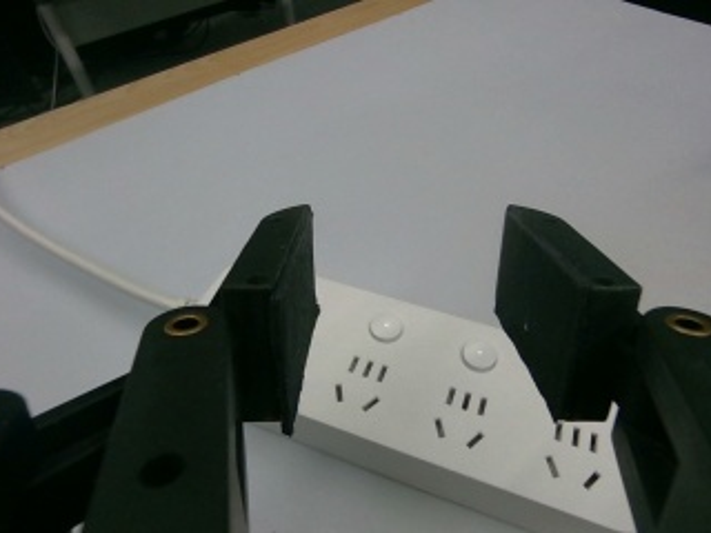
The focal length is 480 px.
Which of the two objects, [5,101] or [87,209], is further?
[5,101]

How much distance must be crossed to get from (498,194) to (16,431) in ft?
0.986

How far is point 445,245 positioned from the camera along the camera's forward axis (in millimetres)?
290

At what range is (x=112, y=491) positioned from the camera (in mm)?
50

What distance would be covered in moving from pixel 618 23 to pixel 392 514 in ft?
1.727

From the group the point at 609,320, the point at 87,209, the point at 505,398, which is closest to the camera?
the point at 609,320

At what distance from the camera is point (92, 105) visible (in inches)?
17.73

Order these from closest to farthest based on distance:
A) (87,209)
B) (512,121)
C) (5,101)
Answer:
(87,209) < (512,121) < (5,101)

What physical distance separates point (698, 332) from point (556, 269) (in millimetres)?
24

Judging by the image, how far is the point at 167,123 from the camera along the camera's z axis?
0.401 meters

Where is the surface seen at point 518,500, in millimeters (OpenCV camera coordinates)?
(59, 84, 170)

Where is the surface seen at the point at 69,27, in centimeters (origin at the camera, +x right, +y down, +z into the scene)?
(-81.2, -68.1, 139.5)

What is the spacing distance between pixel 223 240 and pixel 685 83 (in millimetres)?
404

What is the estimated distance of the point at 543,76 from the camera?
0.421 meters

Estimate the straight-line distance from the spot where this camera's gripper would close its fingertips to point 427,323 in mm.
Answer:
110

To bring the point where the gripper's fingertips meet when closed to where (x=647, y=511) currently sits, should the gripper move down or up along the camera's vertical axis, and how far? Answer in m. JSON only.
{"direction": "down", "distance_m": 0.034}

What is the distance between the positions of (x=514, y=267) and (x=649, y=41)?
485 mm

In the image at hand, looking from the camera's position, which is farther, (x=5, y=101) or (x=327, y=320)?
(x=5, y=101)

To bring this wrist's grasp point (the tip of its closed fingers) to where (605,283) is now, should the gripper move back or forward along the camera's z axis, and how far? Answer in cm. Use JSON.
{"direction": "back", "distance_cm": 3.3}

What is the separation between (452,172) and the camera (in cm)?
33.8

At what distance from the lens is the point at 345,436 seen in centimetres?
19.0

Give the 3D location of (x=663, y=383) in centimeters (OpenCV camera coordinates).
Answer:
(4.3, 1.6, 6.5)

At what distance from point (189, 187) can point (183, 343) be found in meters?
0.292

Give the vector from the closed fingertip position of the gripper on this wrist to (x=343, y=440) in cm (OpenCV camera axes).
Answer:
(-1.9, 6.8, 8.3)

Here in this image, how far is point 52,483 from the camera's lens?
0.066 m

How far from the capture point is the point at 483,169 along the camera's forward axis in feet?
1.106

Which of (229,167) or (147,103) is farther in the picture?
(147,103)
